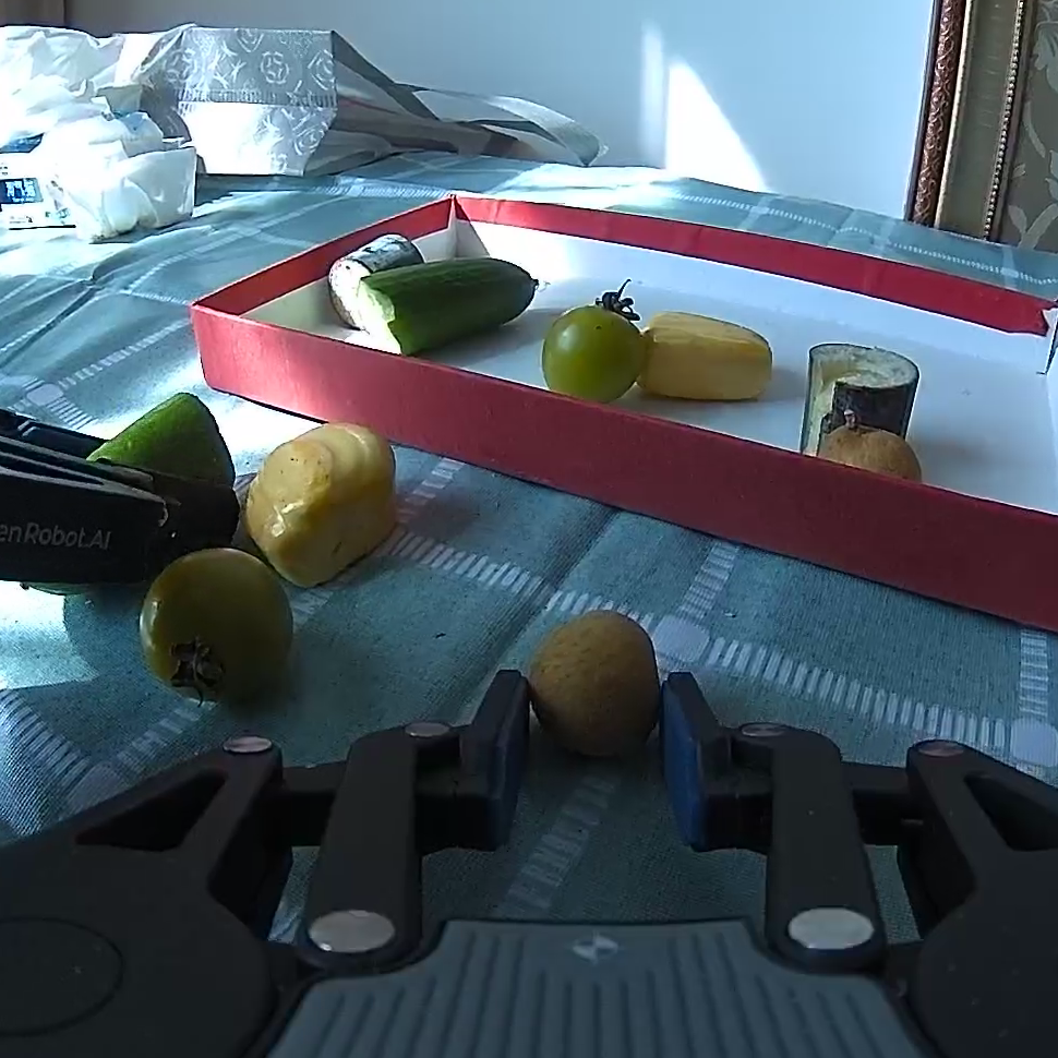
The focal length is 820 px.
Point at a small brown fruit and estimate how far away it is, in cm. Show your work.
Pixel: (597, 683)
Endpoints: (581, 616), (609, 756)
Size in pixels = √((609 - 581)² + (756 - 616)²) = 143 px
True size ≈ 2.6 cm
Depth = focal length · true size / size in pixels = 820 · 2.6 / 143 = 14.9 cm
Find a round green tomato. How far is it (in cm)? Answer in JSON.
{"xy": [215, 618], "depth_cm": 15.5}
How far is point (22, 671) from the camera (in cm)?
16.6
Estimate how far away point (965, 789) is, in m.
0.078
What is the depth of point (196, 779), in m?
0.078
